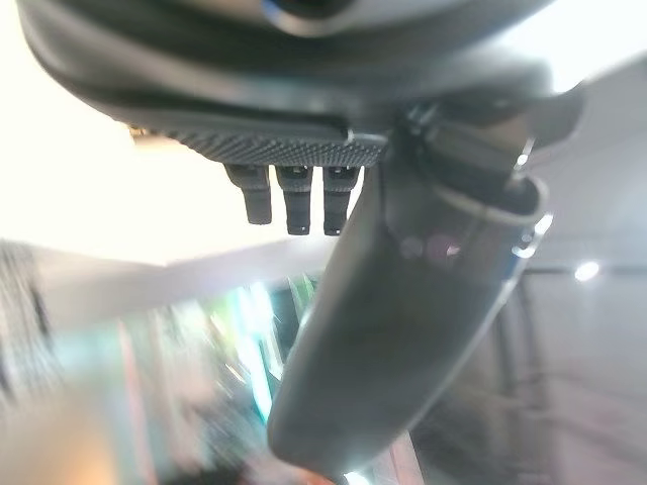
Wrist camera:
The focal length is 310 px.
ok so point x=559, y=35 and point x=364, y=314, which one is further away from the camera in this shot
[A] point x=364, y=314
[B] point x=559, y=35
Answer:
A
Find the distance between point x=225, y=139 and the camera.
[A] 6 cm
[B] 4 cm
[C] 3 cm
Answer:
A
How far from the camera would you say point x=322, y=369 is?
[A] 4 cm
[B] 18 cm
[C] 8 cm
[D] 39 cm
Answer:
C
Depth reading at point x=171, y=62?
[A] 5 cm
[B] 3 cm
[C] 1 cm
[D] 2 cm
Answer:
A
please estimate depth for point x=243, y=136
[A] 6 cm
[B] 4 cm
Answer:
A
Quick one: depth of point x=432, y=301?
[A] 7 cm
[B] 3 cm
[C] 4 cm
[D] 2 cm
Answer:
A
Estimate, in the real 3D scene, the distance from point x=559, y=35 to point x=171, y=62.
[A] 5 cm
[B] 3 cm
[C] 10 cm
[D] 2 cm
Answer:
A
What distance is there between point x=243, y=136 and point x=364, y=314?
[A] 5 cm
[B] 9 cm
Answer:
A
